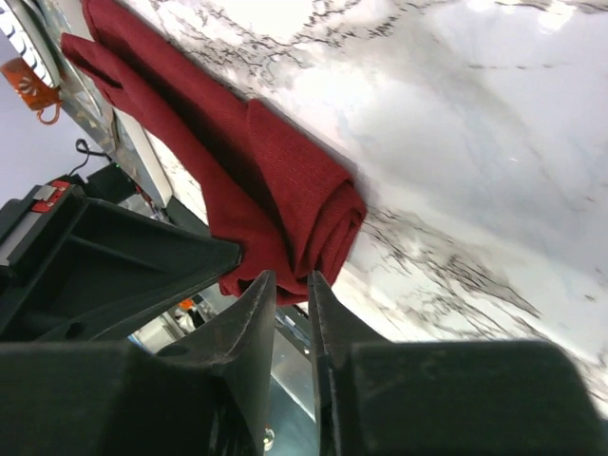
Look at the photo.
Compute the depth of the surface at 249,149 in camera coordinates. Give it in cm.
21.3
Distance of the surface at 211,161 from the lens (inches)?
8.9
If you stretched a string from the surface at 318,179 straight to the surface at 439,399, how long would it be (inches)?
5.8
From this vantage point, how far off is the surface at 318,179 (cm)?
17.3
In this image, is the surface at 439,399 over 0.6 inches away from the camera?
Yes
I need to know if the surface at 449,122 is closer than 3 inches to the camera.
No
